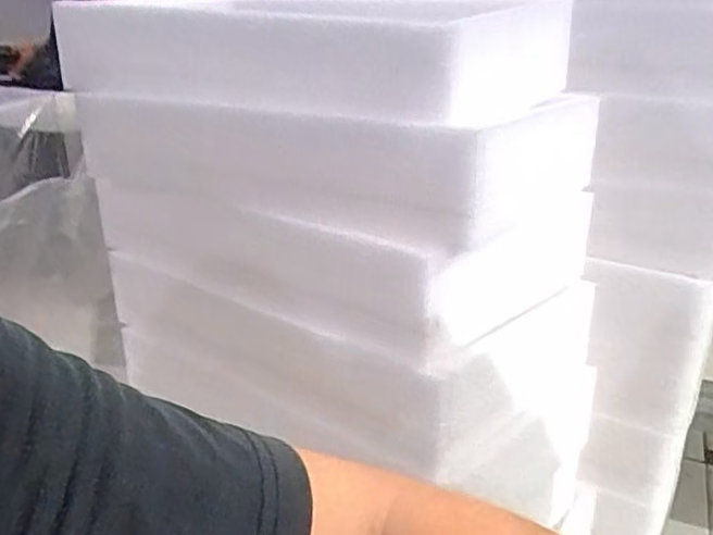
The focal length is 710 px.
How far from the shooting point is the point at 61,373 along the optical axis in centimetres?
24.6

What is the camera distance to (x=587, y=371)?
2.904 feet

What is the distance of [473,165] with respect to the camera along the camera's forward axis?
53.6cm

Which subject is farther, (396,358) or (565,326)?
(565,326)

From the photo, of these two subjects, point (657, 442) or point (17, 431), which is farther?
point (657, 442)

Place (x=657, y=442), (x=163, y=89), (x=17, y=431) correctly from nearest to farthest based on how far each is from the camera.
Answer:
(x=17, y=431) → (x=163, y=89) → (x=657, y=442)

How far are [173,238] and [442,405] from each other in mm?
387

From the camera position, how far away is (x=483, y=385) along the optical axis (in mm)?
661

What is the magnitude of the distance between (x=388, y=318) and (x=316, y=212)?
12.2 centimetres

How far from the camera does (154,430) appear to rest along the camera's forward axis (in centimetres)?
25.6

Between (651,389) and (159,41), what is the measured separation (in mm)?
731

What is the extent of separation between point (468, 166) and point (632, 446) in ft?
1.921

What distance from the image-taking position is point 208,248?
2.625ft

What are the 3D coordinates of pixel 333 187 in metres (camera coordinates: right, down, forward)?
(-0.021, -0.073, 0.652)

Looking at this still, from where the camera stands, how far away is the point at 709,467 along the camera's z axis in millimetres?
1595

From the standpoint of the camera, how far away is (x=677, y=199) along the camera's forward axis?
0.864 meters

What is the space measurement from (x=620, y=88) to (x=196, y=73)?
47.2 centimetres

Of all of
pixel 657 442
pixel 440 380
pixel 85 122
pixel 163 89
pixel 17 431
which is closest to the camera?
pixel 17 431

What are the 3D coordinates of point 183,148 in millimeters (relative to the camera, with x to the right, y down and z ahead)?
(-185, -127, 756)

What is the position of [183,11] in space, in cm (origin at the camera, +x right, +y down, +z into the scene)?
(-18.5, -27.4, 75.9)

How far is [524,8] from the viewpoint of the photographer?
810mm

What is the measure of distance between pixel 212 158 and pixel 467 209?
29.7cm

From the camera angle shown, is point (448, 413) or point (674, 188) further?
point (674, 188)
